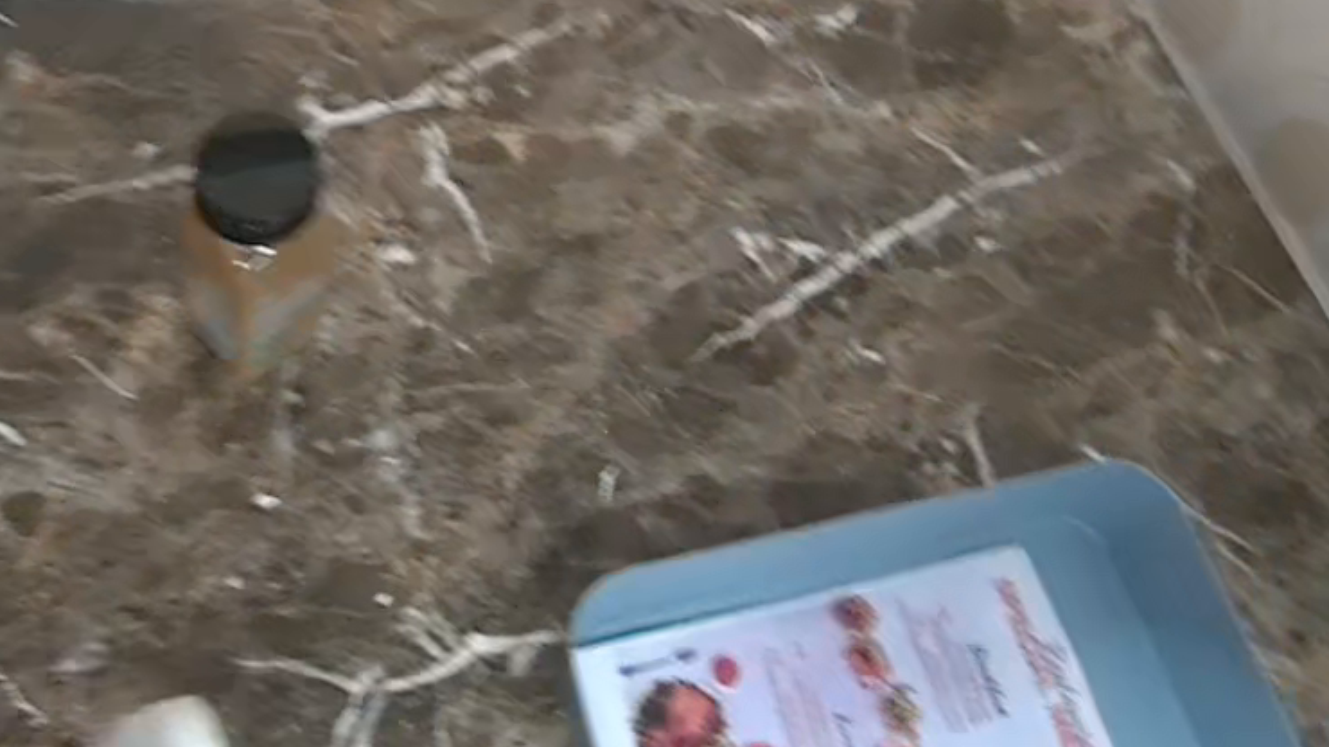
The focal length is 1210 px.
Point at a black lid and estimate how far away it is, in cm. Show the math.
Location: (254, 155)
Endpoints: (257, 114), (257, 245)
Size in pixels = 245 - 114 = 131 px
Real size ≈ 4.3 cm
Distance from the camera = focal length · real size / size in pixels = 1210 · 4.3 / 131 = 39.7 cm
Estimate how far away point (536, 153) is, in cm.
55.6
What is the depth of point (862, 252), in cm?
57.1
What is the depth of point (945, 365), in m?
0.55
